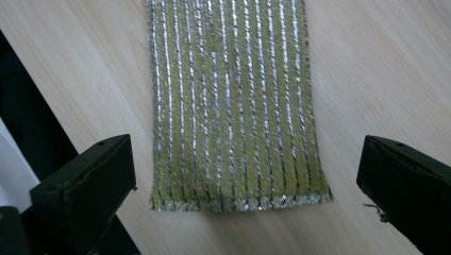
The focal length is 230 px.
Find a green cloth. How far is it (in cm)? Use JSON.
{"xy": [237, 160], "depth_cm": 13.2}
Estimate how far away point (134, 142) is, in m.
0.137
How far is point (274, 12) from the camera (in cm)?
13.8
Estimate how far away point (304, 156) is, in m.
0.131
